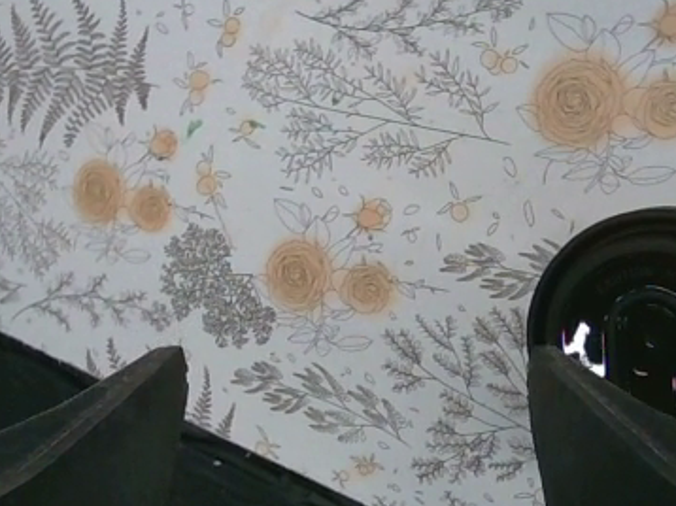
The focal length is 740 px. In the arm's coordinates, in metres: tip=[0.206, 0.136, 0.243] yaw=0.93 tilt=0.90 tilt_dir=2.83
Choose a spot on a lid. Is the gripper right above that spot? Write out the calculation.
Lid: at (663, 320)
Where the gripper would land: (540, 290)
Error right in the image ≈ 0.057 m
Error up in the image ≈ -0.001 m
Image right, in the arm's axes = (cos(yaw), sin(yaw)) = (cos(0.93), sin(0.93)) = (0.598, 0.802)
Image up, in the arm's axes = (-sin(yaw), cos(yaw)) = (-0.802, 0.598)
Move = error right × image right + error up × image up = 0.057 × (0.598, 0.802) + (-0.001) × (-0.802, 0.598) = (0.035, 0.045) m
New position = tip + move = (0.206, 0.136) + (0.035, 0.045) = (0.241, 0.181) m
Length of the move = √(0.035² + 0.045²) = 0.057 m
Lined up (within 0.02 m)? 0.057 ≥ 0.02, so no
